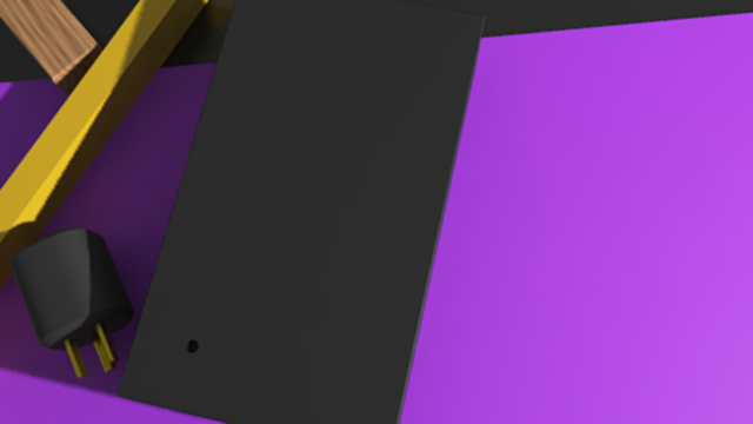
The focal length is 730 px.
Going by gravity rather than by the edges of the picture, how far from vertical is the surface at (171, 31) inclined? 0 deg
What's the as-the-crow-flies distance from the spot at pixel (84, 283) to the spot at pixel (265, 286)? 71 millimeters
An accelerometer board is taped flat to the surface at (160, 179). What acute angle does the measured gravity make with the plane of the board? 90 deg
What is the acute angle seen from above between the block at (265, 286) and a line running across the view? 77 deg
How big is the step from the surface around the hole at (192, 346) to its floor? 6 millimeters
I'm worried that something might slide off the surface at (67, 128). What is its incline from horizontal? 0 deg
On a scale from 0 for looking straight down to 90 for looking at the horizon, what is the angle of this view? 14 deg
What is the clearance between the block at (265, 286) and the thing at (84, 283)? 13 millimeters
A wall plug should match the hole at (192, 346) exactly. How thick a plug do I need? 5 millimeters
